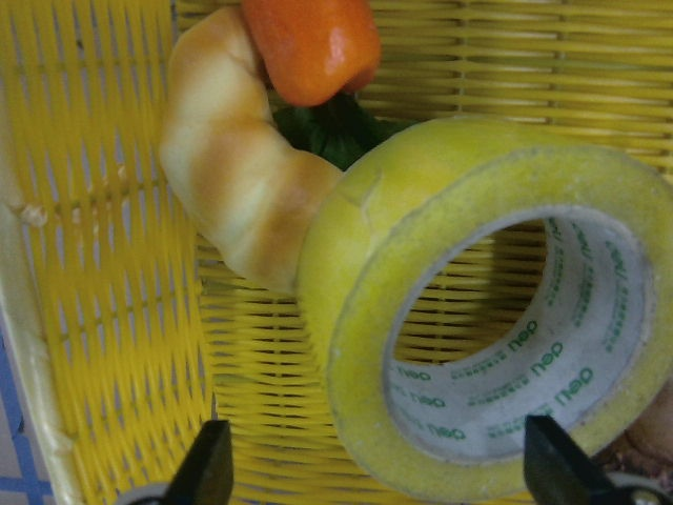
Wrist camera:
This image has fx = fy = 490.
How far away from the fingertips is the tan croissant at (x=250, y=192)? Answer in centimeters. Return JSON.
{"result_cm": 8.7}
